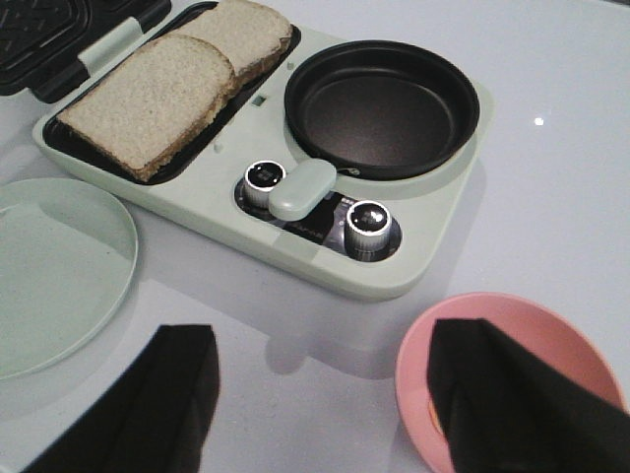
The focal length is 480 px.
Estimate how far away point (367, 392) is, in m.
0.345
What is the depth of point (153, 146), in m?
0.381
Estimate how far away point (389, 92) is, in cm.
45.3
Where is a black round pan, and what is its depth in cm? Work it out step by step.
Location: (384, 108)
Endpoints: (285, 110), (478, 110)
Apparent span = 478 - 285 = 193 px
True span ≈ 16.0 cm
Depth = focal length * true span / apparent span = 480 * 16.0 / 193 = 39.8 cm
